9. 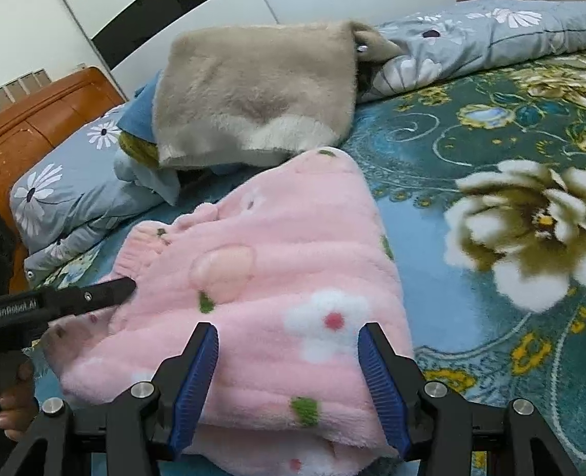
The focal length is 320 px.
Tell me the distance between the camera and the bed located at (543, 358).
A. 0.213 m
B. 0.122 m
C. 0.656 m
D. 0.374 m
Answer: B.
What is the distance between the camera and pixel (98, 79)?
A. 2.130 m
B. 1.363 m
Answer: B.
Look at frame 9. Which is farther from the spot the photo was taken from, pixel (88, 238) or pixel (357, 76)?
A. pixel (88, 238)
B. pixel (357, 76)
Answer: A.
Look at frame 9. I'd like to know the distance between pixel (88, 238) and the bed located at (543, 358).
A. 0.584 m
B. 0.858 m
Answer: B.
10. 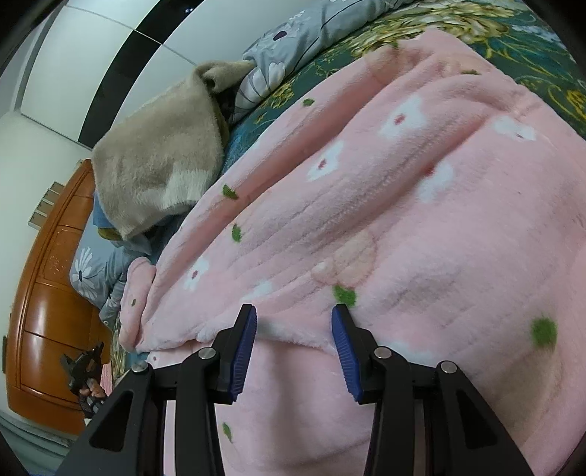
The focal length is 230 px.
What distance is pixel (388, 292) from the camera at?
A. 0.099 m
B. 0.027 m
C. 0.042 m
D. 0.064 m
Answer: A.
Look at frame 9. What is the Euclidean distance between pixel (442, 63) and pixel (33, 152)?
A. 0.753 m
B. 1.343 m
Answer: B.
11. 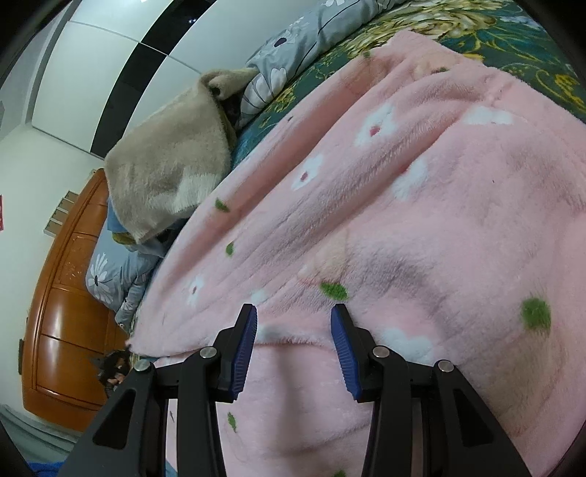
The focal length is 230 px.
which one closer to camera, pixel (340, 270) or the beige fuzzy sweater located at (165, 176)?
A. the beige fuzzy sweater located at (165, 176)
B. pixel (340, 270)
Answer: B.
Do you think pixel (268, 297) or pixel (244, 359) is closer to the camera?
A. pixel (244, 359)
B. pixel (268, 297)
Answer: A.
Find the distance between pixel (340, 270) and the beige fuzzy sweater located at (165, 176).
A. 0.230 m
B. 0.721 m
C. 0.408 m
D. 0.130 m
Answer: C.
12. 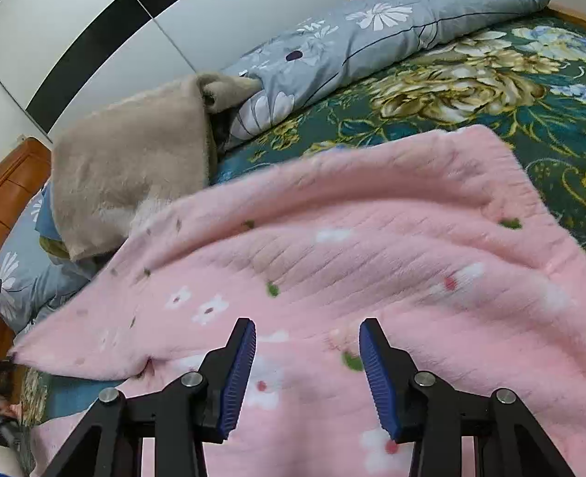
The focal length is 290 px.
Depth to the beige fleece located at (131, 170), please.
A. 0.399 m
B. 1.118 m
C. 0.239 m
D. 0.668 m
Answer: A.
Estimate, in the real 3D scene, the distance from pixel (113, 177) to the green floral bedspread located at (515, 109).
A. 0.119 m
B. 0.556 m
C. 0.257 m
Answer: B.
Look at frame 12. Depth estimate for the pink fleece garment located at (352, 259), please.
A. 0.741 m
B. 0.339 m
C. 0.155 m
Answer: C.
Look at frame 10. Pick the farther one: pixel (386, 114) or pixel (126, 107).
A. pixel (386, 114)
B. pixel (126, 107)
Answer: B.
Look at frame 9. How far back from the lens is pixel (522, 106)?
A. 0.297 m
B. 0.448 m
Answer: A.
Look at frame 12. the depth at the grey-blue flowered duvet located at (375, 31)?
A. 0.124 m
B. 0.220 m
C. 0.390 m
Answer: C.
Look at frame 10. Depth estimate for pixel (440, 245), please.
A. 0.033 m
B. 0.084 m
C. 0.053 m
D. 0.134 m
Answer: B.
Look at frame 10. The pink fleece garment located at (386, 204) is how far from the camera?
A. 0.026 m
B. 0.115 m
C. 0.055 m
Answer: B.
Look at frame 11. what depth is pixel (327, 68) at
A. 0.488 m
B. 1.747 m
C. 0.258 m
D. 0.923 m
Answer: C.
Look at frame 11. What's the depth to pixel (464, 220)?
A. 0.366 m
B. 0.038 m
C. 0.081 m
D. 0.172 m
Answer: C.
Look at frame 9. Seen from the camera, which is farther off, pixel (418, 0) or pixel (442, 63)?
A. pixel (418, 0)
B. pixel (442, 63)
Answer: A.
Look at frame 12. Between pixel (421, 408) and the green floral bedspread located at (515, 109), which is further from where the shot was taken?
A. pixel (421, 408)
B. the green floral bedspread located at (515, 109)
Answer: B.
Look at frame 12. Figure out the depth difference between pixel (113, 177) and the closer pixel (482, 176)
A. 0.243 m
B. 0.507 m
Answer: A.
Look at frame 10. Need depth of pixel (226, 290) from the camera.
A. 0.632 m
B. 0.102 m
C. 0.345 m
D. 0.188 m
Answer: D.
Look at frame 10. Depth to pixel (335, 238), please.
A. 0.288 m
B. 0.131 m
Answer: B.
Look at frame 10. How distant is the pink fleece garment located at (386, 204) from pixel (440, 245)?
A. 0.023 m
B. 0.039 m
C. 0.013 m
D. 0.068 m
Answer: B.
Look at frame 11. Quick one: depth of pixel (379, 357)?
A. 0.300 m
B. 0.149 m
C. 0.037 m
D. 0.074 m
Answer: D.
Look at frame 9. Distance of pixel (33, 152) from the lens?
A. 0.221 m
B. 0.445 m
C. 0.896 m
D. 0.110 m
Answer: C.
